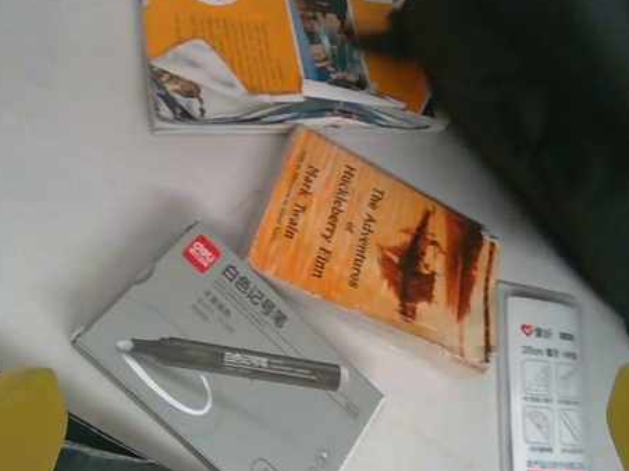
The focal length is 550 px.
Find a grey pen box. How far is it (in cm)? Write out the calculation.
Pixel: (280, 441)
Endpoints: (138, 283), (340, 469)
Size in the image = sqrt((340 - 138)^2 + (469 - 283)^2) = 275 px
True size: about 14.1 cm
Depth = focal length * true size / size in the image = 550 * 14.1 / 275 = 28.2 cm
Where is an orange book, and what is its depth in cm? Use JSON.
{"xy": [345, 235], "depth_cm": 34.2}
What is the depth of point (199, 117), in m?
0.328
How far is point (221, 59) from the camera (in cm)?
34.5
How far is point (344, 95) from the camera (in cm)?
38.2
